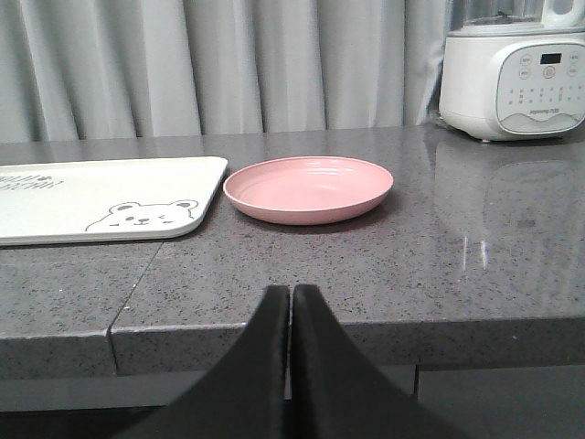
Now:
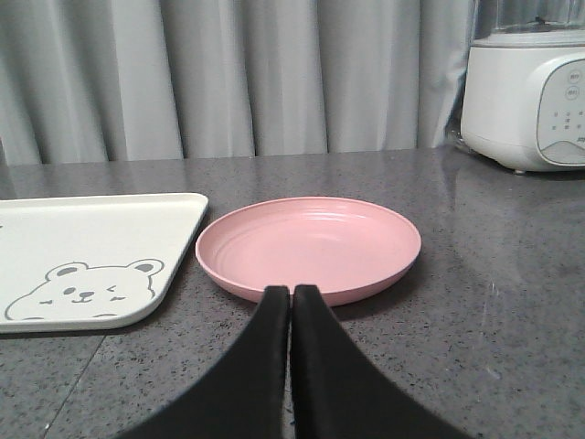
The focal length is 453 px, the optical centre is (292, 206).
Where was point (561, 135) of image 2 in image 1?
[516, 109]
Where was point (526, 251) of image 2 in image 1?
[476, 192]
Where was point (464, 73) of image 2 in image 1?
[442, 60]
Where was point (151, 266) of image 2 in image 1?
[188, 204]
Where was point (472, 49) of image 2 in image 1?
[447, 39]
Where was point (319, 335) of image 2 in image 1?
on the gripper
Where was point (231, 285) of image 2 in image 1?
[253, 209]
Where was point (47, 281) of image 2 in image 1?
[111, 213]
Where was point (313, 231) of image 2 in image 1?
[312, 181]
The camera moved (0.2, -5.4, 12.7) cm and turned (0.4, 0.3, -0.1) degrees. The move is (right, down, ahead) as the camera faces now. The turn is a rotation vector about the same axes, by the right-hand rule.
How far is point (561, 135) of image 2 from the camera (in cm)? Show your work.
Match in image 1: (516, 109)
Lens distortion: small
Corrected for the turn = (516, 109) rotated by (-0.4, -0.3, 0.1) degrees = (513, 113)
Parallax in x = 513 - 561 = -48 px
Pixels from centre = 513 - 292 = 221 px
Depth = (focal length * move right - pixels from centre * move ahead) / parallax = (453 * 0.2 - 221 * 12.7) / (-48) = (90.6 - 2806.7) / (-48) = -2716.1 / (-48) = 56.6 cm
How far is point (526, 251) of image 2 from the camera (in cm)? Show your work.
Match in image 1: (476, 192)
Lens distortion: small
Corrected for the turn = (476, 192) rotated by (-0.4, -0.3, 0.1) degrees = (473, 196)
Parallax in y = 196 - 251 = -55 px
Pixels from centre = 196 - 206 = -10 px
Depth = (focal length * move down - pixels from centre * move ahead) / parallax = (453 * (-5.4) - (-10) * 12.7) / (-55) = (-2446.2 - (-127)) / (-55) = -2319.2 / (-55) = 42.2 cm
